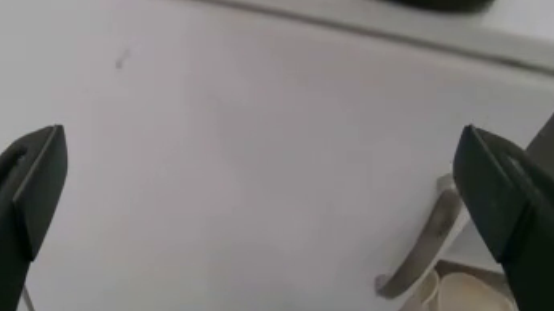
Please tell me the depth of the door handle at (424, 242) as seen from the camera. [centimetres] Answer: About 30.3 centimetres from the camera.
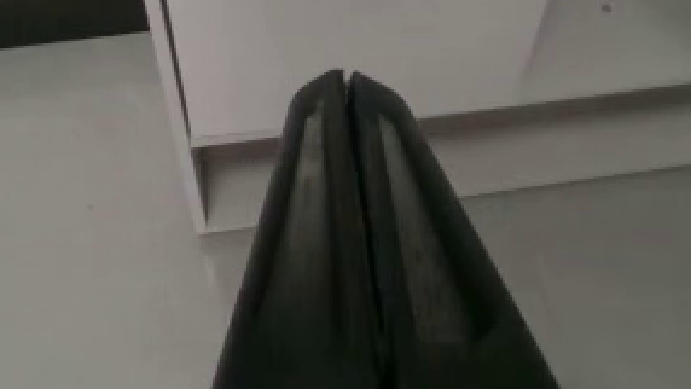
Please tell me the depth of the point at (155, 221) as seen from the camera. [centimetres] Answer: About 63.5 centimetres from the camera.
